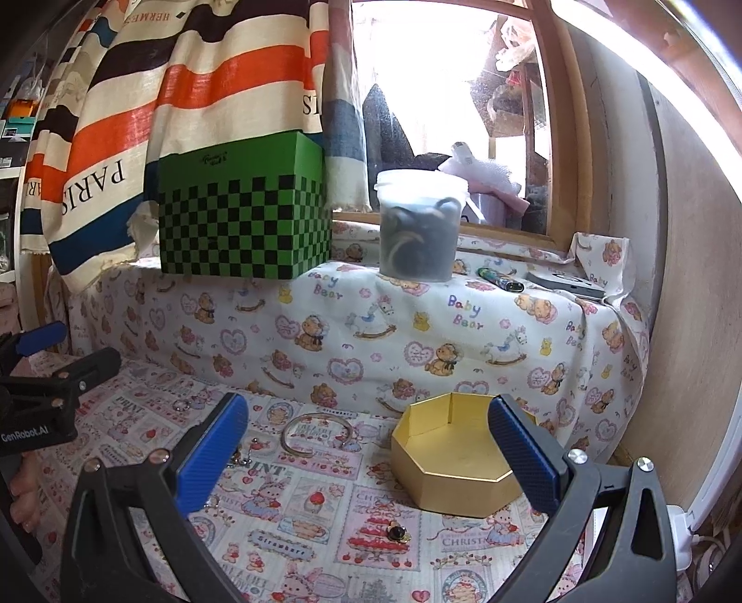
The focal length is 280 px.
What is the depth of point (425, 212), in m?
0.24
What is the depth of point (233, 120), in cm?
29.1
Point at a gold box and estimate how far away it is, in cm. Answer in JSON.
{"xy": [449, 463], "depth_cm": 21.0}
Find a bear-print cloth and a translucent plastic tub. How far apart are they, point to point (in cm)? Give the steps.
Bear-print cloth: pixel (295, 530), depth ~ 14.4 cm
Translucent plastic tub: pixel (421, 204), depth ~ 23.8 cm
Gap across the image ~ 26.0 cm
Depth gap = 23.8 - 14.4 = 9.4 cm
Total distance = sqrt(gap across the image**2 + depth gap**2) = sqrt(26.0**2 + 9.4**2) = 27.6 cm
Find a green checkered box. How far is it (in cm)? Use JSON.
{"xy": [243, 208], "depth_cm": 22.3}
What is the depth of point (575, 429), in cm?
26.2
